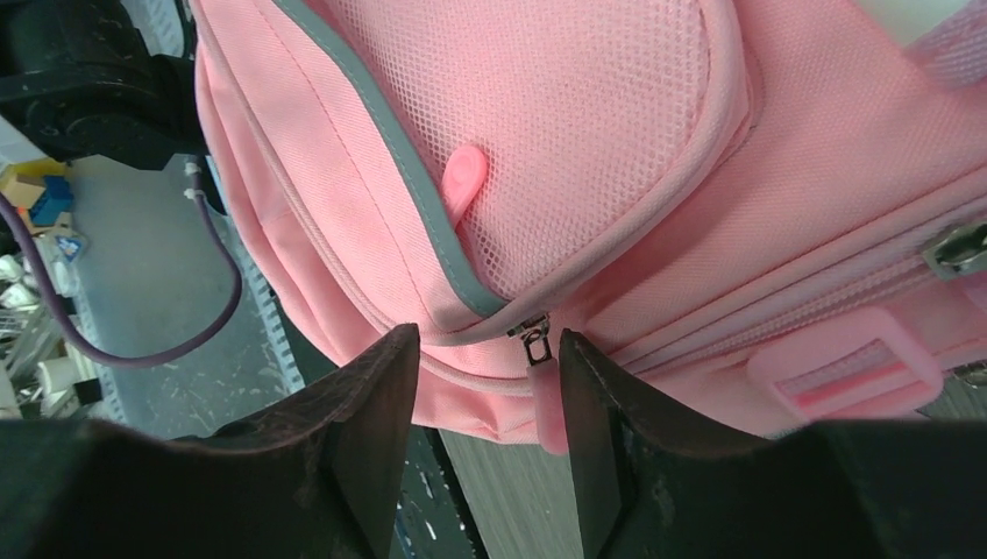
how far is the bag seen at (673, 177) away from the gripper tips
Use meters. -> 0.071
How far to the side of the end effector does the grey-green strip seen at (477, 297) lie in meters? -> left by 0.002
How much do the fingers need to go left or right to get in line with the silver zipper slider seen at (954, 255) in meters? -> right by 0.081
